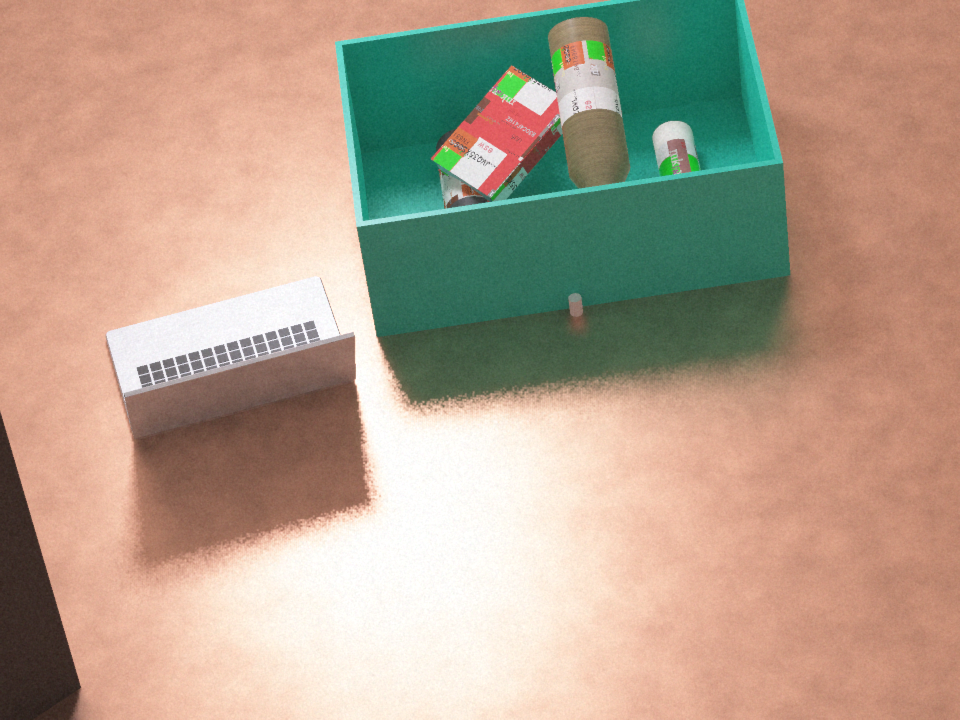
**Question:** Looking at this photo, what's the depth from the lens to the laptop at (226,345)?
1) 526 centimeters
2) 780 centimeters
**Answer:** 1)

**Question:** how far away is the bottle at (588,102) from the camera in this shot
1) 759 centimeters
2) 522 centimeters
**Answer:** 2)

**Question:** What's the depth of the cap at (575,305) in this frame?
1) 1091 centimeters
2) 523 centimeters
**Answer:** 2)

